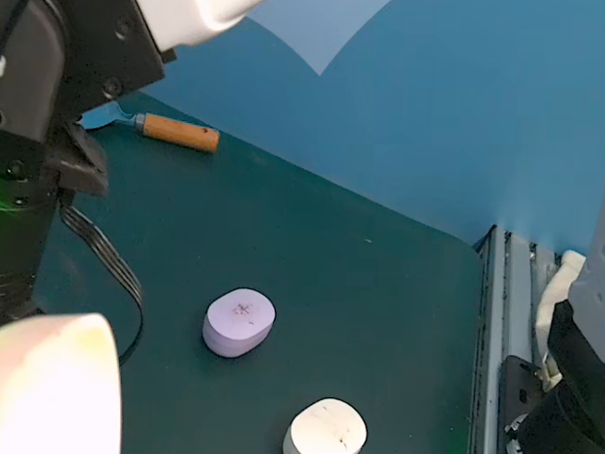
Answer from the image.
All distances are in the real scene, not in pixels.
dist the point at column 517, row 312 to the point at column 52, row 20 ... 556mm.
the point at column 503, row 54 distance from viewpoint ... 645mm.
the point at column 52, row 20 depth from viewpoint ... 152mm.
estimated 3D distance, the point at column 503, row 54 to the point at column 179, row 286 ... 395mm.
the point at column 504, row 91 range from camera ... 661mm.
